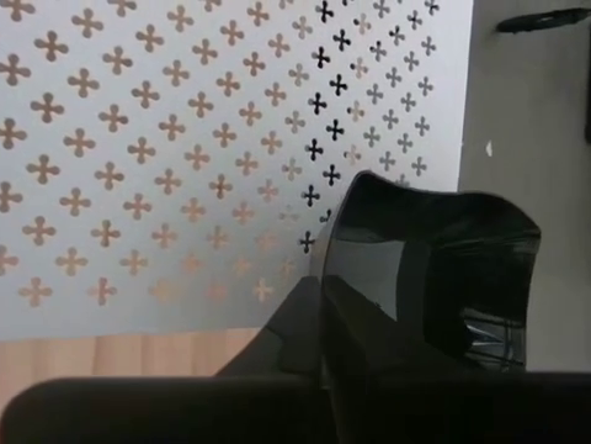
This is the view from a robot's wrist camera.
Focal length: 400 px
<question>Work out which of the spot at (131, 294) and the spot at (507, 184) is closer to the camera. Use a full sentence.</question>
<answer>Between the spot at (507, 184) and the spot at (131, 294), the nearer to the camera turns out to be the spot at (131, 294).</answer>
<question>Could you estimate how far the spot at (181, 30) is from the camera? Use m. Use a full sentence.</question>
<answer>From the viewpoint of this photo, the spot at (181, 30) is 0.117 m away.</answer>
<question>From this vantage point, how far off is the spot at (160, 107)? Use m. Use a full sentence.</question>
<answer>The range from the camera to the spot at (160, 107) is 0.116 m.</answer>
